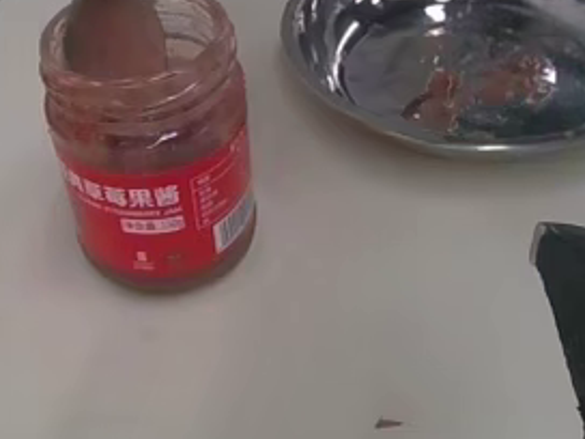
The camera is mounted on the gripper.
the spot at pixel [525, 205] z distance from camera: 28.1 centimeters.
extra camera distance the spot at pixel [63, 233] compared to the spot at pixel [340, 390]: 4.2 centimeters.
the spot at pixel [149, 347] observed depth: 24.3 centimeters.
